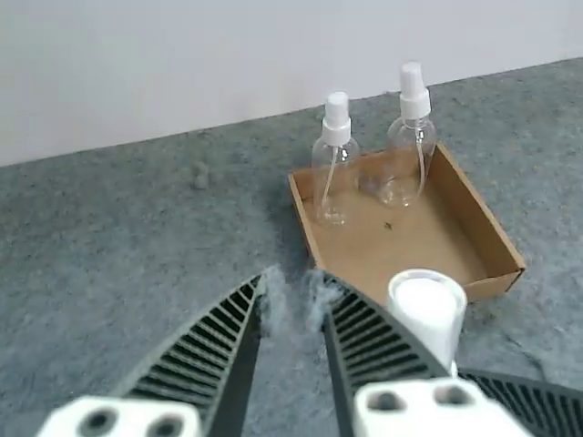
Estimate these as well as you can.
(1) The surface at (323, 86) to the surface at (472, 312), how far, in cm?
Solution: 29.8 cm
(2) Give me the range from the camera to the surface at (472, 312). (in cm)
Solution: 33.4 cm
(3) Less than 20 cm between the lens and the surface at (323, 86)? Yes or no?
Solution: no
